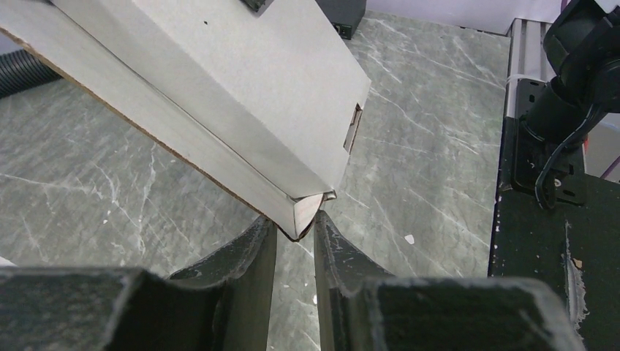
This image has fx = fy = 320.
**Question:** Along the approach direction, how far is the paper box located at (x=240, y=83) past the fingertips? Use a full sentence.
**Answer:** In the pointing direction, the distance still to close between the jaws and the paper box located at (x=240, y=83) is 1.5 cm.

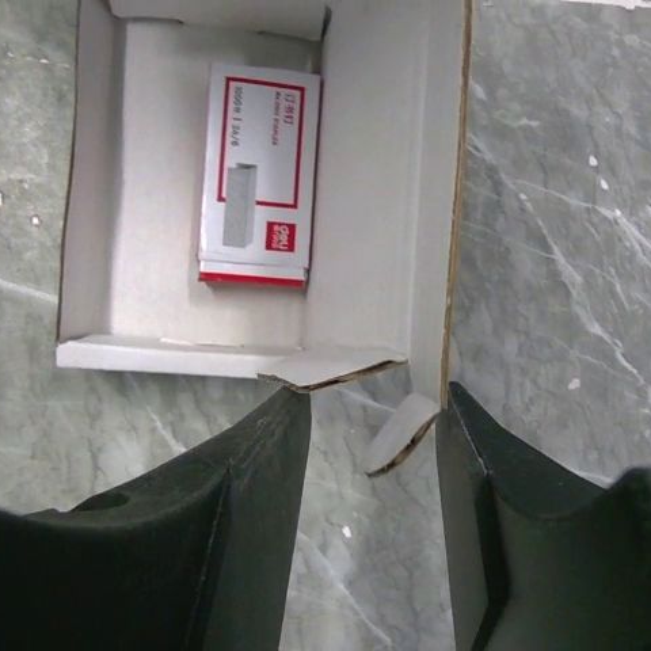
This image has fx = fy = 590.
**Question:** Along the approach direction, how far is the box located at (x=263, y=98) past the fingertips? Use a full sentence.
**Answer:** In the pointing direction, the distance still to close between the jaws and the box located at (x=263, y=98) is 11.0 cm.

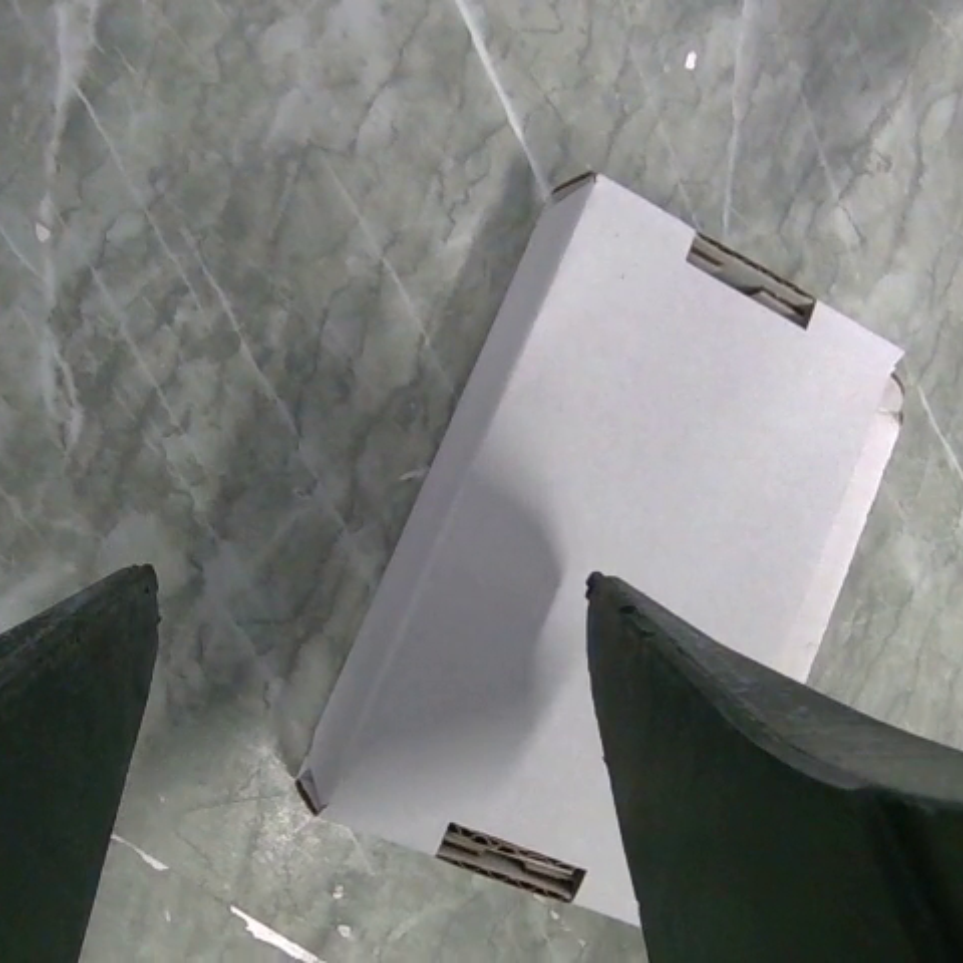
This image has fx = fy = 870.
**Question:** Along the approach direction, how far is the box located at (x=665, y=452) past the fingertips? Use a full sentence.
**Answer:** In the pointing direction, the distance still to close between the jaws and the box located at (x=665, y=452) is 3.1 cm.

